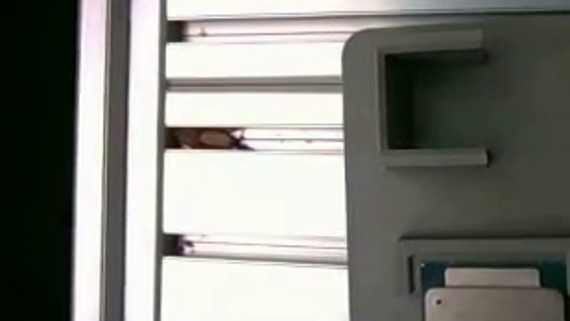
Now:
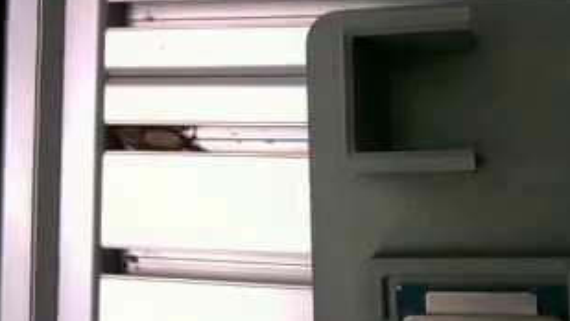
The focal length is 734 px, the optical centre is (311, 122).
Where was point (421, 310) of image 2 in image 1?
[441, 284]
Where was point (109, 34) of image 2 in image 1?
[169, 48]
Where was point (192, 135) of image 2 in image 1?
[240, 136]
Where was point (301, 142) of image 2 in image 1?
[337, 142]
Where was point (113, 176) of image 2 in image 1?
[173, 171]
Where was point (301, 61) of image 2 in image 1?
[337, 72]
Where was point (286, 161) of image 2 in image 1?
[324, 157]
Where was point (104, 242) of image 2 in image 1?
[165, 229]
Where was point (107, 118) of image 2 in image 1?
[168, 122]
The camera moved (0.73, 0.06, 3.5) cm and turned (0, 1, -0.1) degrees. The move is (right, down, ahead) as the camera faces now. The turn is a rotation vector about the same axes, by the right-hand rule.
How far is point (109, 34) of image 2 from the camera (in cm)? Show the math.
Same point in image 1: (169, 48)
Lens distortion: small
Corrected for the turn = (169, 48) rotated by (0, -1, 0.1) degrees = (156, 47)
Disparity in x = 156 - 109 = 47 px
Pixels from centre = 156 - 311 = -155 px
Depth = (focal length · move right - pixels from centre · move ahead) / disparity = (734 · 0.73 - (-155) · 3.5) / 47 = (535.82 - (-542.5)) / 47 = 1078.32 / 47 = 22.9 cm
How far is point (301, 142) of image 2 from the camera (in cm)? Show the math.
Same point in image 1: (337, 142)
Lens distortion: small
Corrected for the turn = (337, 142) rotated by (0, -1, 0.1) degrees = (324, 142)
Disparity in x = 324 - 301 = 23 px
Pixels from centre = 324 - 311 = 13 px
Depth = (focal length · move right - pixels from centre · move ahead) / disparity = (734 · 0.73 - 13 · 3.5) / 23 = (535.82 - 45.5) / 23 = 490.32 / 23 = 21.3 cm
